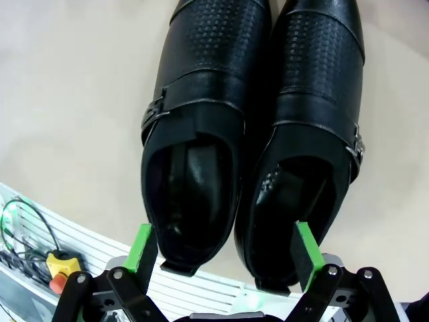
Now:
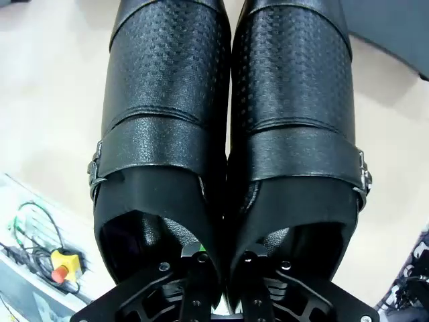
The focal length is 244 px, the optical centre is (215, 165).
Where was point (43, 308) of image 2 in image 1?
[43, 313]
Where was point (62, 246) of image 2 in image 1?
[57, 248]
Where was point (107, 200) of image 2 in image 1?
on the gripper
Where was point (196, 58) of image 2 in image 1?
moved
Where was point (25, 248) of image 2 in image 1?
[17, 253]
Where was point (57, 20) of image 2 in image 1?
out of view
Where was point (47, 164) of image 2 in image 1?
[26, 157]
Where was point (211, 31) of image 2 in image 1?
moved
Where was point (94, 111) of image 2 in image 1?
[86, 79]
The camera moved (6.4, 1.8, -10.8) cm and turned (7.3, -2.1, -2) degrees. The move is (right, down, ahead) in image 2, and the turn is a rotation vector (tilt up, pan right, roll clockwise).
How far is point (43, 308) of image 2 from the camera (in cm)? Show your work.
Match in image 1: (43, 313)
Lens distortion: too large to triangulate
Depth ~ 61.0 cm
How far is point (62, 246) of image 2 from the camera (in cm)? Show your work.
Match in image 1: (57, 248)
Lens distortion: too large to triangulate
Depth ~ 59.6 cm
